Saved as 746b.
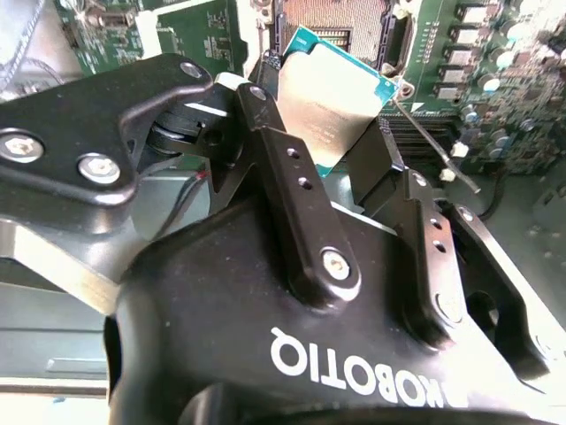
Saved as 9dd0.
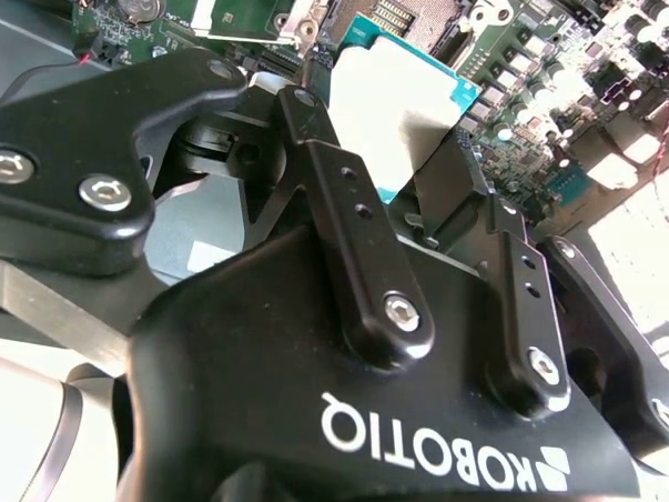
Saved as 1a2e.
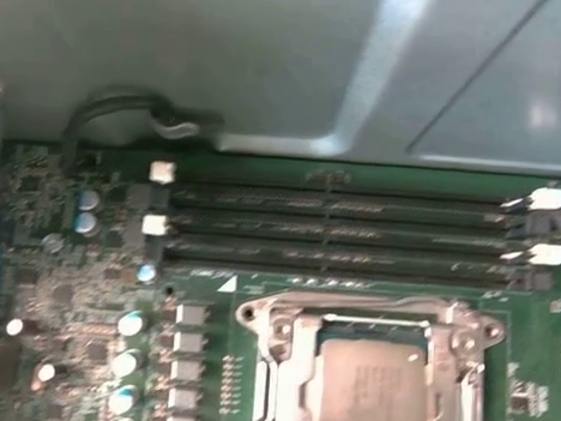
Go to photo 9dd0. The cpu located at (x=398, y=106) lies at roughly 0.127 metres from the camera.
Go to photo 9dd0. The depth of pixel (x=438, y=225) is 0.127 metres.
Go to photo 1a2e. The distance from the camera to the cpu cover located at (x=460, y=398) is 0.174 metres.
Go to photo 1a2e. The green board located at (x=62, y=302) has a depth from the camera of 0.183 metres.
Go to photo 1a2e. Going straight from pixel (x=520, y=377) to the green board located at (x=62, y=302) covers 0.180 metres.
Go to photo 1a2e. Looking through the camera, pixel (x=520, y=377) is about 0.183 metres away.
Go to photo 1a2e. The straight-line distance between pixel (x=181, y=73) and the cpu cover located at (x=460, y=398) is 0.149 metres.
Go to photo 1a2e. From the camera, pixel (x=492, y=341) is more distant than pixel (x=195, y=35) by 0.061 metres.
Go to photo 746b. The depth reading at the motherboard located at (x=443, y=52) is 0.189 metres.
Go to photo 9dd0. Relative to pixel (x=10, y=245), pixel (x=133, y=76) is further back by 0.024 metres.
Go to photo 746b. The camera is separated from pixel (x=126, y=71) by 0.082 metres.
